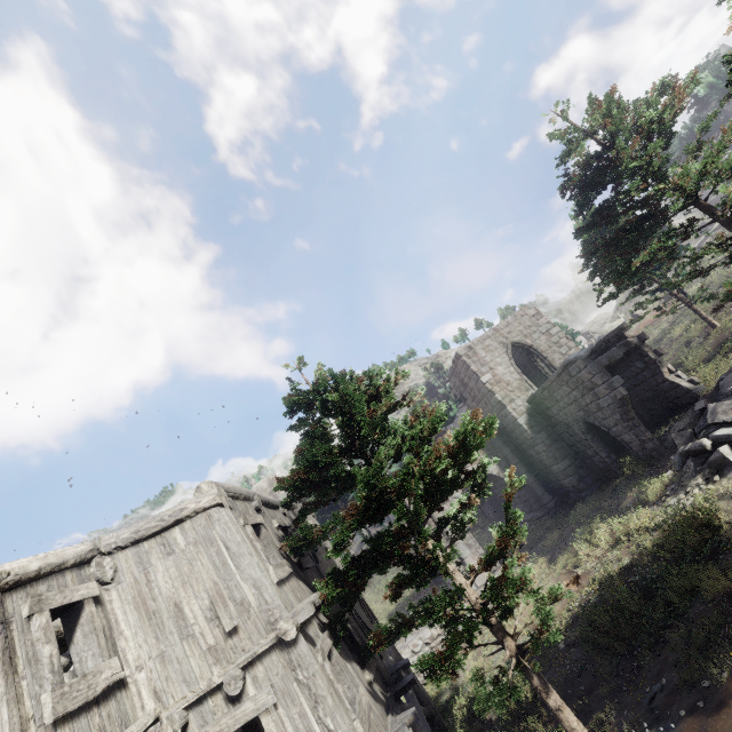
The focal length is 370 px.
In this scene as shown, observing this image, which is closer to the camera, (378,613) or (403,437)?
(403,437)

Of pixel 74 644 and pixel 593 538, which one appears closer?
pixel 74 644

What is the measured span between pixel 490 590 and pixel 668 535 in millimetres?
6535

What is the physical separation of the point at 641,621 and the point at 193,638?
32.6 ft

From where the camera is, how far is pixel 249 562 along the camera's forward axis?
6461 mm

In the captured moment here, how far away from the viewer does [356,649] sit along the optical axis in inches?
357

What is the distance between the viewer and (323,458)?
8.58 meters

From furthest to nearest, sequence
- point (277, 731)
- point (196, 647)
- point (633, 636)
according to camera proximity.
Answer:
1. point (633, 636)
2. point (196, 647)
3. point (277, 731)

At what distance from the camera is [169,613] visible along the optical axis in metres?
6.20

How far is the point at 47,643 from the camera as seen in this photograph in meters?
4.83

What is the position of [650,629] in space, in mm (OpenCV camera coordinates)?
(6395, 5931, 8234)

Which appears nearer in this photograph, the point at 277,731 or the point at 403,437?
the point at 277,731

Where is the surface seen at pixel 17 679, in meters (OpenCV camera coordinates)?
(-4.13, 3.72, 4.34)

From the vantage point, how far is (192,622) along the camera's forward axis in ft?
19.9

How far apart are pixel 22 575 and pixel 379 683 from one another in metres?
7.81

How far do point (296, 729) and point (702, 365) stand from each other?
1987 centimetres

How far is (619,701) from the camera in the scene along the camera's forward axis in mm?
7512

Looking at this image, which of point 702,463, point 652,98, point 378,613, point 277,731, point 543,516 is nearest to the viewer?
point 277,731

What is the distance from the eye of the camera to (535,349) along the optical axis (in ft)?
70.1

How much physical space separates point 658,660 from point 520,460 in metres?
14.3

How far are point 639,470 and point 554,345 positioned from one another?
8.73m

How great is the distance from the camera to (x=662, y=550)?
9.92m

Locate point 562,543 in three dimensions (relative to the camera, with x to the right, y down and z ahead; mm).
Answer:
(8516, 7722, 15891)
